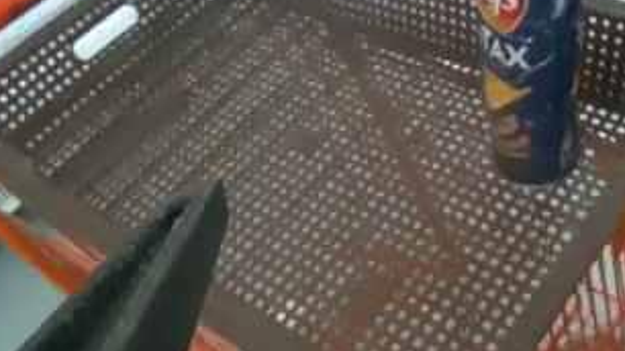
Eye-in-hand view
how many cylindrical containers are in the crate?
Just one

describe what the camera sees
A brown plastic crate with a perforated base fills most of the view, with a dark blue cylindrical container standing near the top right. Orange-red mesh or edging shows around the outside of the crate. A dark gripper finger sticks in from the lower left.

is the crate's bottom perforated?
Yes, the bottom is covered in small holes.

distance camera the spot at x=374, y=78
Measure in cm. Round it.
60

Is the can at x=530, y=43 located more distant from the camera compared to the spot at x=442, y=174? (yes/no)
no

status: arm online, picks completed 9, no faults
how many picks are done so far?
The arm has completed 9 picks.

